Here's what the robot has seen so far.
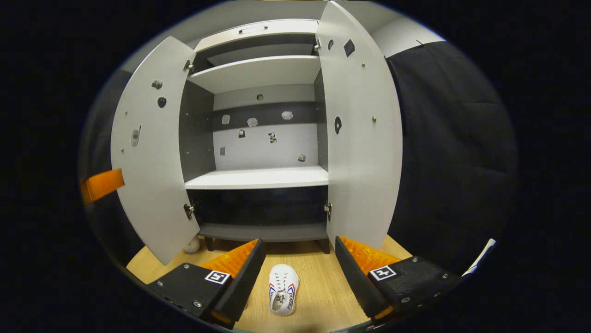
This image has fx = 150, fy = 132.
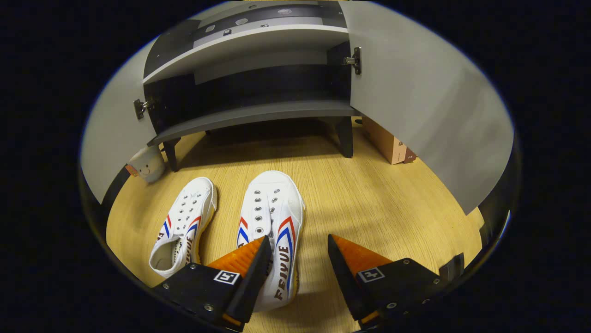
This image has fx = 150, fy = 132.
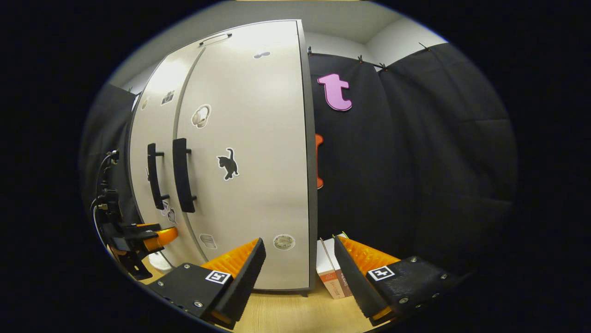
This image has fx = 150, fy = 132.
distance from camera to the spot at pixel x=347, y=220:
767 millimeters
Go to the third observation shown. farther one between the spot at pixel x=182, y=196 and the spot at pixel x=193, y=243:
the spot at pixel x=193, y=243
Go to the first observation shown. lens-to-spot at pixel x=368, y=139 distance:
199 millimeters
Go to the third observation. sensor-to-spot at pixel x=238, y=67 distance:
207 millimeters
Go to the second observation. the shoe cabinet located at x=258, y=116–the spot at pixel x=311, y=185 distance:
181 millimeters
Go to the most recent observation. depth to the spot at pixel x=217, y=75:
203 millimeters
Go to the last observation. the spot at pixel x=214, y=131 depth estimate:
217 millimeters
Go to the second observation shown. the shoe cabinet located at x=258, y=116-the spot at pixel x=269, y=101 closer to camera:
the shoe cabinet located at x=258, y=116
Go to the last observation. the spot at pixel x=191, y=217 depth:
224 millimeters
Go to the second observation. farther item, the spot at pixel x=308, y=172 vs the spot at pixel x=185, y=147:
the spot at pixel x=185, y=147
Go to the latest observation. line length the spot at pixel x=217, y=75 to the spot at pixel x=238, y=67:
46 millimeters
